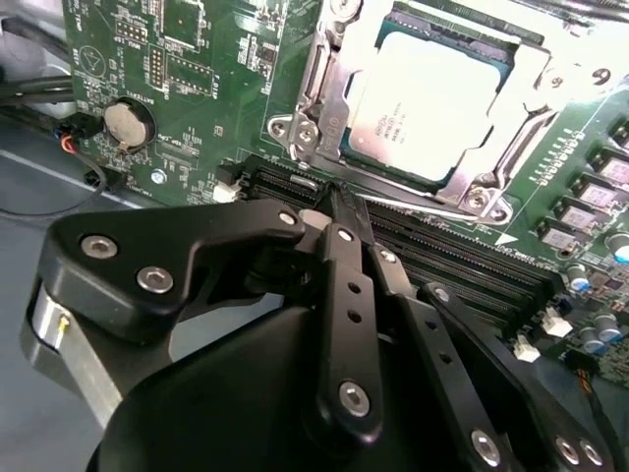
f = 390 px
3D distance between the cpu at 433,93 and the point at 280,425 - 11.0 cm
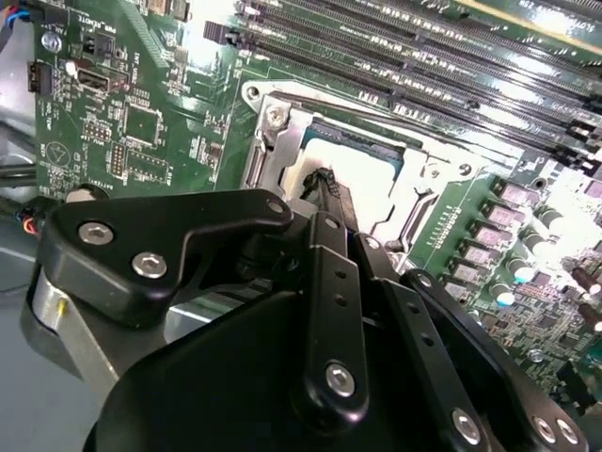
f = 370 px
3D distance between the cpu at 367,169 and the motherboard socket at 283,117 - 4.1 cm
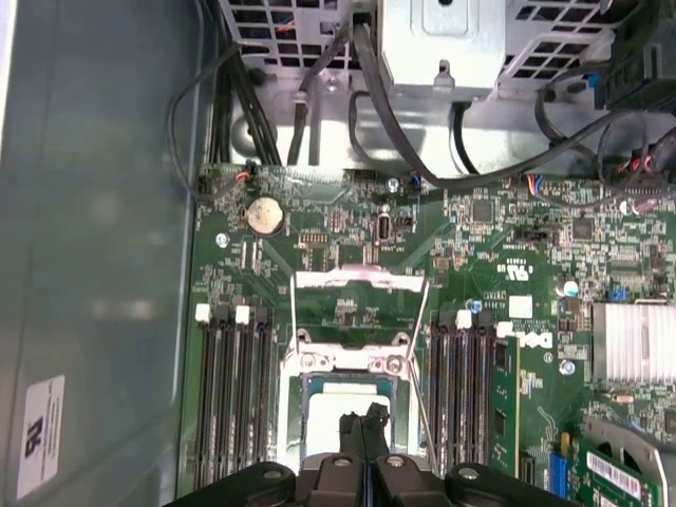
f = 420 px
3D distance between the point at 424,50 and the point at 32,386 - 17.3 cm
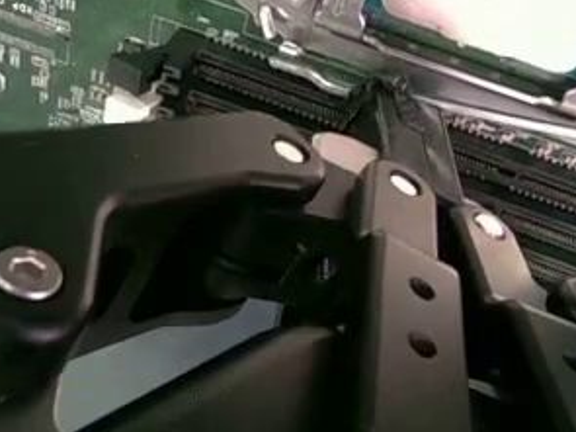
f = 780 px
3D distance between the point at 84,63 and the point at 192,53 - 3.2 cm
